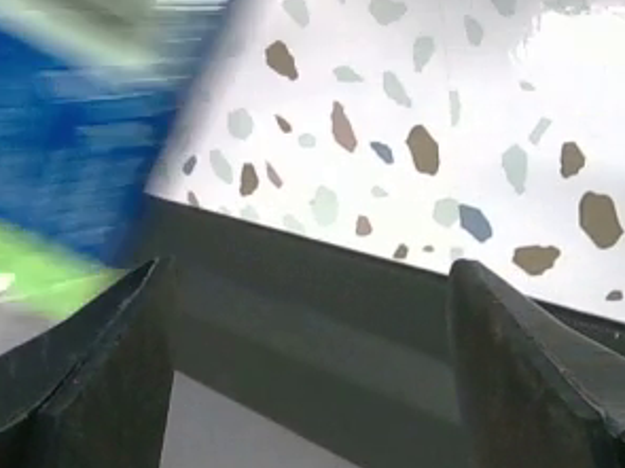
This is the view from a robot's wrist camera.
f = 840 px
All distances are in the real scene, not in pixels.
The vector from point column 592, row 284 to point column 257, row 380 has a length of 21 cm.
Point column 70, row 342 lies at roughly 10 cm from the camera.
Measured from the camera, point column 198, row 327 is 47 cm away.
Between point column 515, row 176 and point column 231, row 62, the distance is 15 cm.
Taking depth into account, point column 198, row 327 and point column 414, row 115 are 21 cm apart.
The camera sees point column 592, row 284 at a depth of 27 cm.
